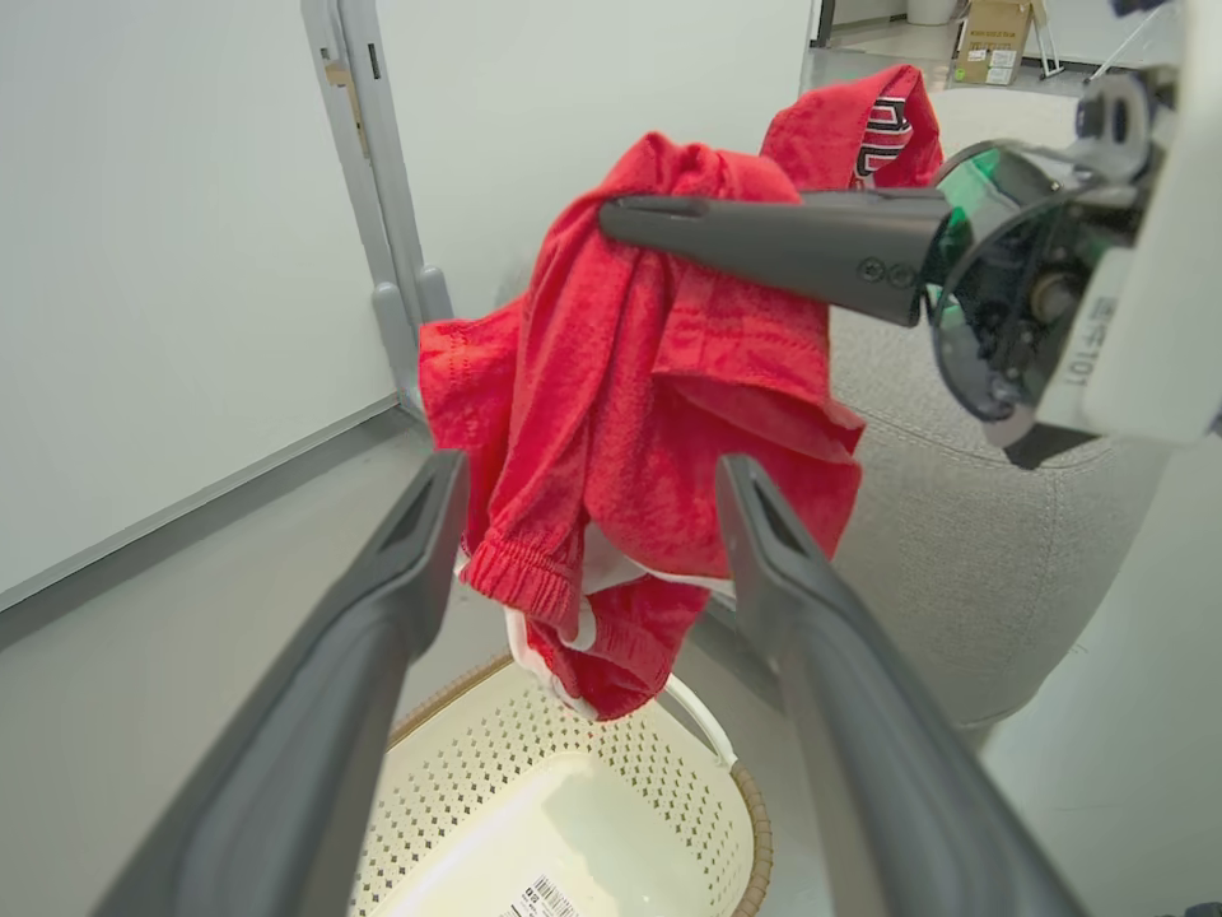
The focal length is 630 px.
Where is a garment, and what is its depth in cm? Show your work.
Pixel: (649, 381)
Opposite edges: (575, 200), (850, 518)
Span in pixels = √((850 − 575)² + (518 − 200)²) = 420 px
Real span ≈ 11.5 cm
Depth = focal length × real span / span in pixels = 630 × 11.5 / 420 = 17.2 cm
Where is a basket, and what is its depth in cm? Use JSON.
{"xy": [549, 789], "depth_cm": 52.5}
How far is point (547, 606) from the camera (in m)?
0.169
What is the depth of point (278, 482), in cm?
85.8
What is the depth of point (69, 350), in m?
0.589
